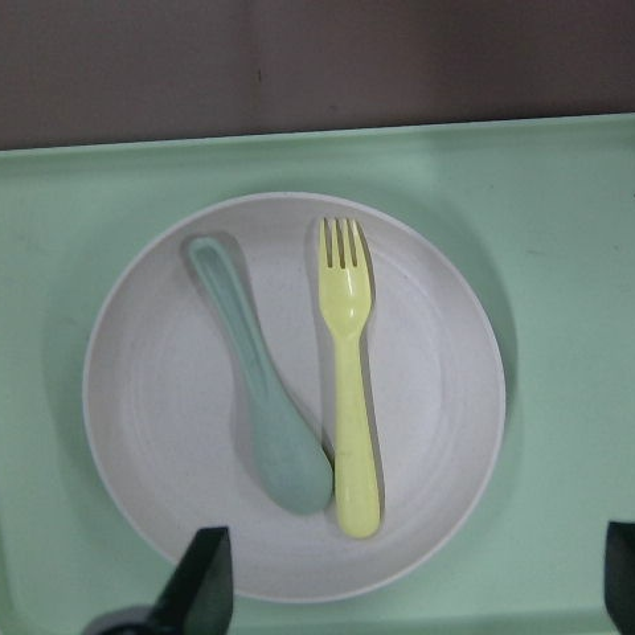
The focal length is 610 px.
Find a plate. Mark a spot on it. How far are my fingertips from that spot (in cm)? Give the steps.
Where the fingertips would meet: at (414, 540), depth ~ 16.0 cm
Plate: at (168, 422), depth ~ 31.7 cm
Forward = object depth - fingertip depth = 31.7 - 16.0 = 15.7 cm
Right of the fingertips ~ -11.5 cm
Down from the fingertips ~ -0.5 cm
Straight-line distance = sqrt(forward**2 + right**2 + down**2) = sqrt(15.7**2 + (-11.5)**2 + (-0.5)**2) = 19.5 cm
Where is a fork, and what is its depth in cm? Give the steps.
Location: (341, 254)
Edges: (342, 218), (355, 535)
Size in pixels = sqrt((355 - 342)**2 + (535 - 218)**2) = 317 px
Physical size ~ 16.2 cm
Distance = focal length * physical size / size in pixels = 610 * 16.2 / 317 = 31.2 cm
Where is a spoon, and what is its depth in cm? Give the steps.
Location: (294, 468)
Edges: (187, 247), (314, 511)
Size in pixels = sqrt((314 - 187)**2 + (511 - 247)**2) = 293 px
Physical size ~ 15.0 cm
Distance = focal length * physical size / size in pixels = 610 * 15.0 / 293 = 31.2 cm
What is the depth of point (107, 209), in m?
0.305
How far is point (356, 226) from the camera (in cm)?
29.5
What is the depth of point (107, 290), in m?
0.310
